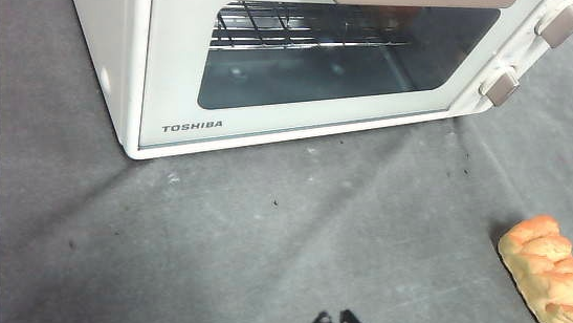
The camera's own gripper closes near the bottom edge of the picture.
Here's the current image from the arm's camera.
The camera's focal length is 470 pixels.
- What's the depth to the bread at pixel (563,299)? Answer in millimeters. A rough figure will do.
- 412 millimetres
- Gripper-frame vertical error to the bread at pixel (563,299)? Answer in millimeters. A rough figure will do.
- down 144 millimetres
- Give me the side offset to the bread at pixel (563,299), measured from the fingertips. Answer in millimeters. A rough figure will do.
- right 195 millimetres
